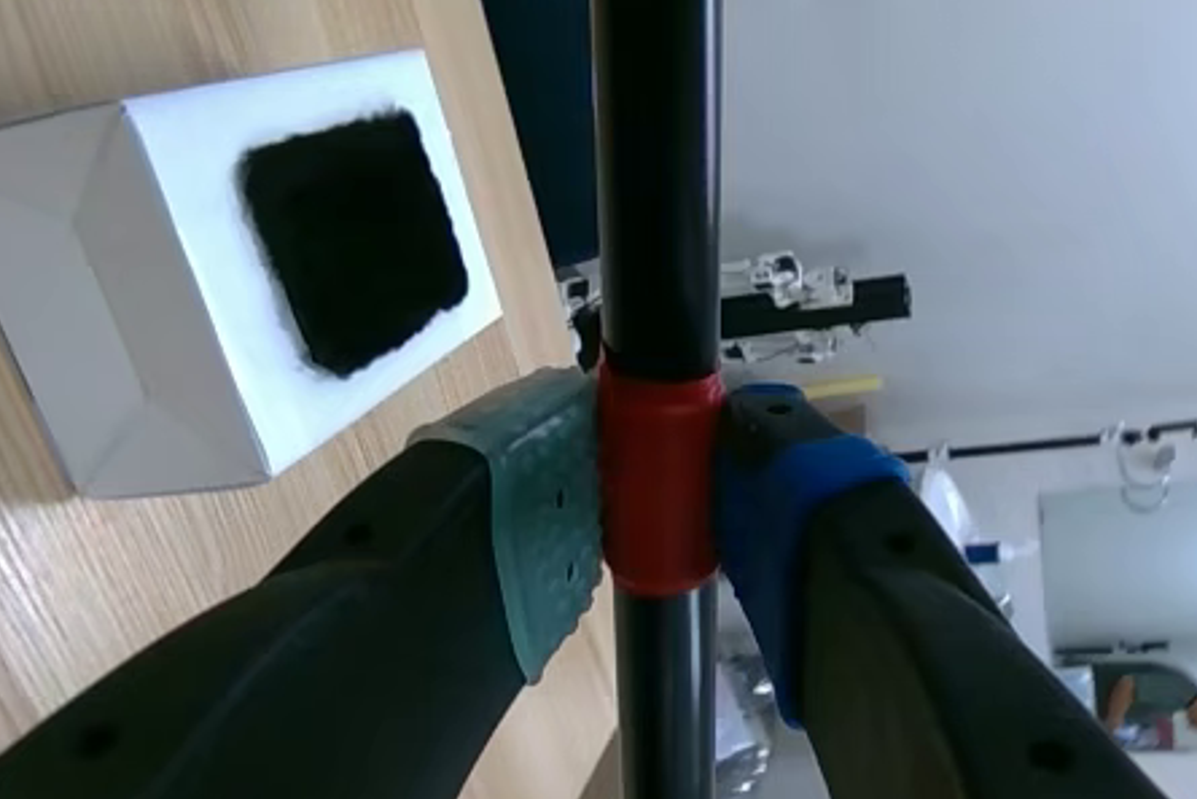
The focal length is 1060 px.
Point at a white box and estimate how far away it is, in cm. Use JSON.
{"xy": [100, 219], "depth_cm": 29.2}
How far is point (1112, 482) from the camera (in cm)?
240.9
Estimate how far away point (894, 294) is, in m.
1.908
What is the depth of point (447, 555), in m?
0.089
